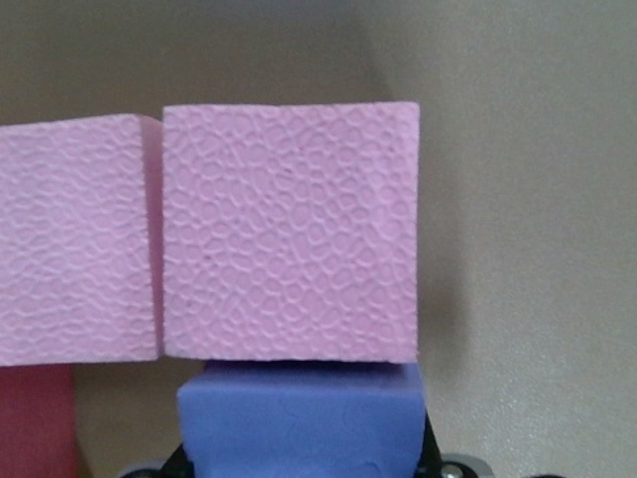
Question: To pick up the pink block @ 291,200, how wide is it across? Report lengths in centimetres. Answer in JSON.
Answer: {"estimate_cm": 6.0}

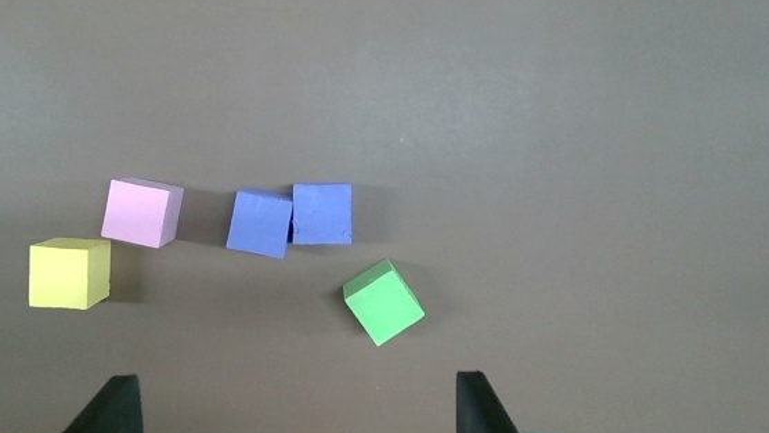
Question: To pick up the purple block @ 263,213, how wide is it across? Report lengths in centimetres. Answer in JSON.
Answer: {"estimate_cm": 5.5}

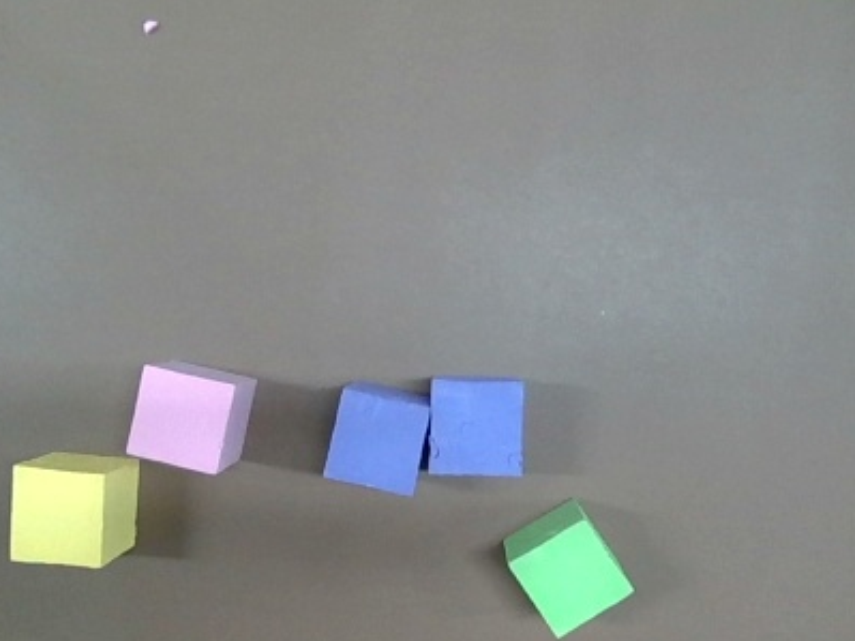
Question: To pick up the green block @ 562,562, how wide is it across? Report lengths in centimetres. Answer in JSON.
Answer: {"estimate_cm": 5.9}

